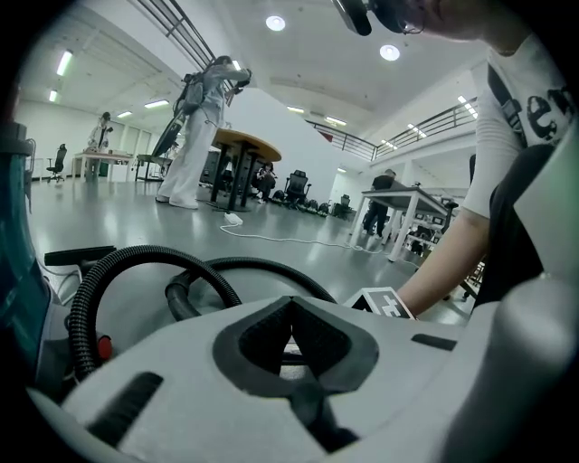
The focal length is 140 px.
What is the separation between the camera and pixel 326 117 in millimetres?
6599

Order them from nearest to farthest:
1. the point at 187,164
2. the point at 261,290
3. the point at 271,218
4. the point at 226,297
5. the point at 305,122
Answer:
the point at 226,297 → the point at 261,290 → the point at 187,164 → the point at 271,218 → the point at 305,122

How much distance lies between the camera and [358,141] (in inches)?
204.92

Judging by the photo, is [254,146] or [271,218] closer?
[254,146]

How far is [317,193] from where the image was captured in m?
4.097

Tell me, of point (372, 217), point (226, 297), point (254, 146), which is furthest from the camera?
point (372, 217)

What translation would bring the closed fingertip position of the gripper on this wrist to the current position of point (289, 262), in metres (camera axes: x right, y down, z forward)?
(-0.007, 0.109, 0.564)

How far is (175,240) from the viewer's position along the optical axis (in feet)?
1.740

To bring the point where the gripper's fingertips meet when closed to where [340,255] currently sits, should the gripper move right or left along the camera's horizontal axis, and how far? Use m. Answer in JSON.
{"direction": "right", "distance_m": 0.370}

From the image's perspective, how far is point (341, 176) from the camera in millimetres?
6315

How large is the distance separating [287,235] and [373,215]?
97.67 inches

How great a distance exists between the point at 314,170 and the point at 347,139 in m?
3.288

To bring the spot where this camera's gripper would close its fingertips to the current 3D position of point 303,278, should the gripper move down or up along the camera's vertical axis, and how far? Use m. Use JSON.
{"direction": "down", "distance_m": 0.124}

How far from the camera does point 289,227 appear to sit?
141.4 cm

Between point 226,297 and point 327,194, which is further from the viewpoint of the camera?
point 327,194

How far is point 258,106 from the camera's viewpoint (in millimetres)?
3346

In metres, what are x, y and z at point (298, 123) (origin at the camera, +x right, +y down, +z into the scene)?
(0.257, -3.292, 3.557)

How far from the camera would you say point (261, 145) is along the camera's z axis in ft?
3.947

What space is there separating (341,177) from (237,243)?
6.853 m

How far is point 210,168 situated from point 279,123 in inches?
95.70

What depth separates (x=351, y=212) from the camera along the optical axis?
19.978ft

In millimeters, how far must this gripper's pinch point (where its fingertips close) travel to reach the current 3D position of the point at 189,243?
651

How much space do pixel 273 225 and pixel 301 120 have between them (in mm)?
4070

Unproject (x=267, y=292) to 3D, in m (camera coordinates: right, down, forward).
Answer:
(-0.073, 0.202, 0.417)

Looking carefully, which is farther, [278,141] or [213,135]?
[278,141]

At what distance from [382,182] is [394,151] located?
230.5cm

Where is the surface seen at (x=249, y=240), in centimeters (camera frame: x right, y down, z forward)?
(-24.2, 6.3, 79.4)
